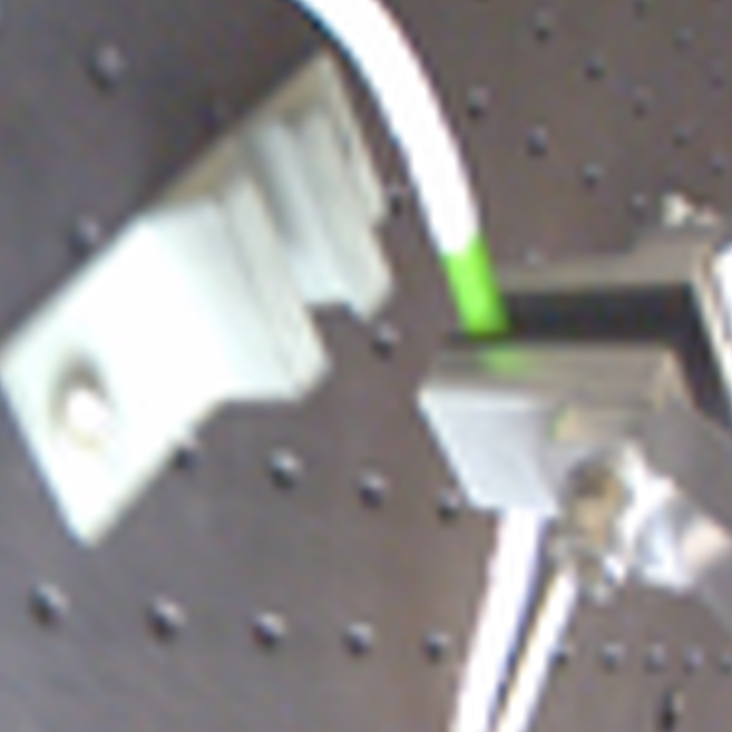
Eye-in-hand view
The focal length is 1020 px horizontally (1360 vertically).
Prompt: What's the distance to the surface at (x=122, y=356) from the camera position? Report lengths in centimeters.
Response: 17.9 centimeters

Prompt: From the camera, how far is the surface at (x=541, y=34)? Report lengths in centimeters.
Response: 27.2 centimeters

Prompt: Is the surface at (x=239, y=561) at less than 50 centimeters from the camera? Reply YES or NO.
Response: YES

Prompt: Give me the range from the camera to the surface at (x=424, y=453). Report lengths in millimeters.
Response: 234 millimeters

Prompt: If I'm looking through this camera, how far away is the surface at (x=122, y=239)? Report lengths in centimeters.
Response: 18.1 centimeters

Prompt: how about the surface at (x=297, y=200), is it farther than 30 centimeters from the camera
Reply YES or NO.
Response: NO

